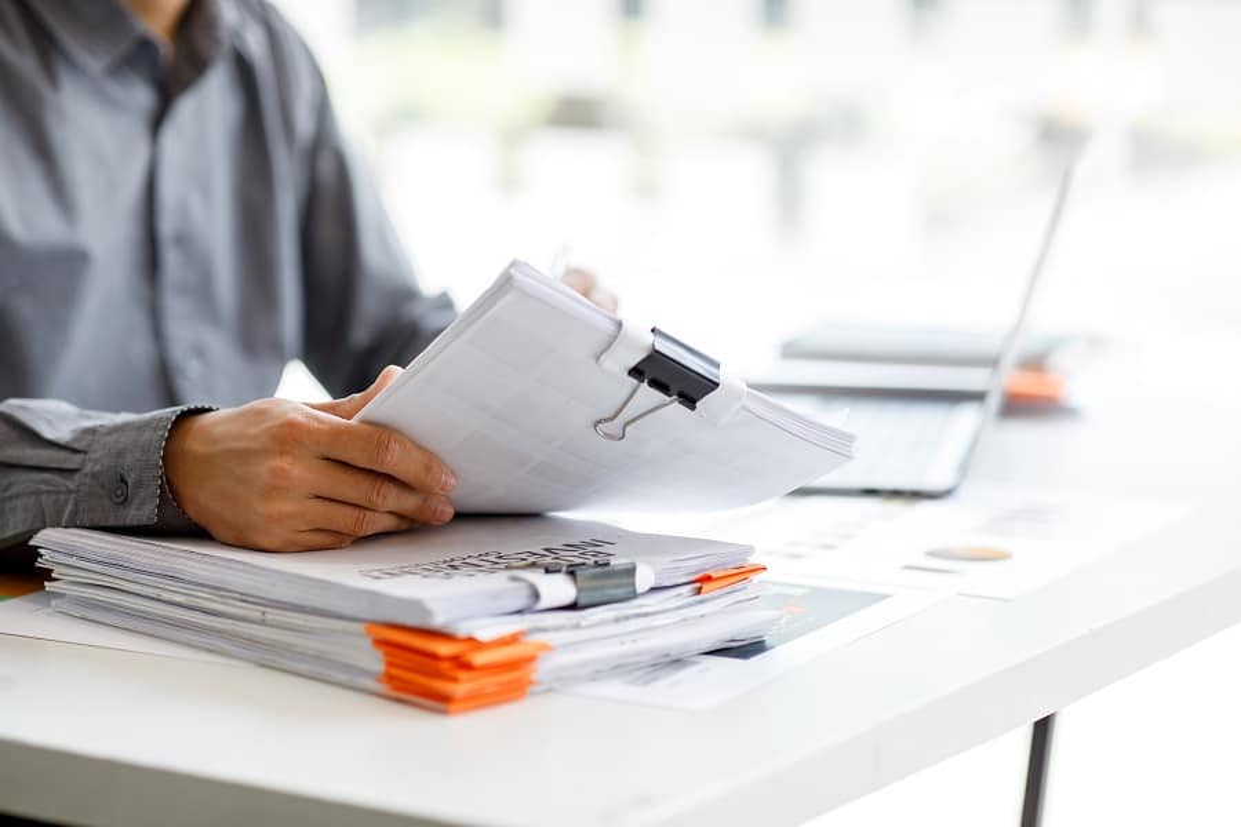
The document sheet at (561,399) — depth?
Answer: About 4.2 feet.
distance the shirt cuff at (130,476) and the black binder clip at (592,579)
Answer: Estimated: 1.0 feet.
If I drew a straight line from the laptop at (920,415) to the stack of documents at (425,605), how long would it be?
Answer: They're about 2.8 feet apart.
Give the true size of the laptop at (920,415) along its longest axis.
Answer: I'd put the laptop at (920,415) at 1.1 feet.
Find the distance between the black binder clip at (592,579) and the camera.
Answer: It's about 4.0 feet away.
